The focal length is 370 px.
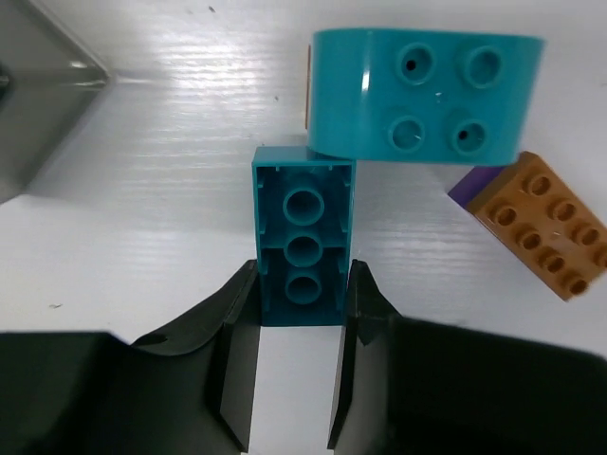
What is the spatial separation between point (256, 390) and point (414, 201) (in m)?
0.116

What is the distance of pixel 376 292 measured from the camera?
109 millimetres

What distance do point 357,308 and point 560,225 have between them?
10.3 centimetres

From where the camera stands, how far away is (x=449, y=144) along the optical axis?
3.70 inches

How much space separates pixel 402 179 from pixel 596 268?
0.287 feet

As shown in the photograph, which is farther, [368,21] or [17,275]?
[17,275]

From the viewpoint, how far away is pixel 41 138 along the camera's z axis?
0.137m

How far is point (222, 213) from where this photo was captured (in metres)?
0.173

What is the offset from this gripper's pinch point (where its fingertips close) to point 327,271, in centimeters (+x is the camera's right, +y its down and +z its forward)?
(1.5, -0.2, -1.5)

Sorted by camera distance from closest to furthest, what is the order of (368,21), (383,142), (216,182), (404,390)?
(404,390) < (383,142) < (368,21) < (216,182)

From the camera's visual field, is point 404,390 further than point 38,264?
No

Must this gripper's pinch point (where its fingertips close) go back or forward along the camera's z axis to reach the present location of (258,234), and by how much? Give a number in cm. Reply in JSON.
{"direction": "back", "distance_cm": 2.8}

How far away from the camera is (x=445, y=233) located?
17.7 cm

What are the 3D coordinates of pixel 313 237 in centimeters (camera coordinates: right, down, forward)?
(0.3, 0.2, 12.2)

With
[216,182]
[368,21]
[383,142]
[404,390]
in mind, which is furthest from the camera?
[216,182]

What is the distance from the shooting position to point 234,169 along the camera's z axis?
0.165m

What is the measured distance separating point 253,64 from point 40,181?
11.0 centimetres

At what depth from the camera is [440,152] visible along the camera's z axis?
0.314ft

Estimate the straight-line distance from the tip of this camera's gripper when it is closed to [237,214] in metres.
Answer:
0.042

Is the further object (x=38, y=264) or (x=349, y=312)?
(x=38, y=264)

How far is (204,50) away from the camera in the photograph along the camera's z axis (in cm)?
14.7

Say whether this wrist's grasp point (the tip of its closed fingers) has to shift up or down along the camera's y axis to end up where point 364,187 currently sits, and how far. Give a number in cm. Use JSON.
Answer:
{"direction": "up", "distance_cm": 3.6}

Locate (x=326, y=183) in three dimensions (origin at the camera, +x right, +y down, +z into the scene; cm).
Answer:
(0.8, -1.6, 12.5)

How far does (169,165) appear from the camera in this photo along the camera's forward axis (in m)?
0.165

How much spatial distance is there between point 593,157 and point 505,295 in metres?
0.075

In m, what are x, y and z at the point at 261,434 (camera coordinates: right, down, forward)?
(-0.011, 0.054, 0.099)

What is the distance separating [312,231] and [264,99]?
6.5 cm
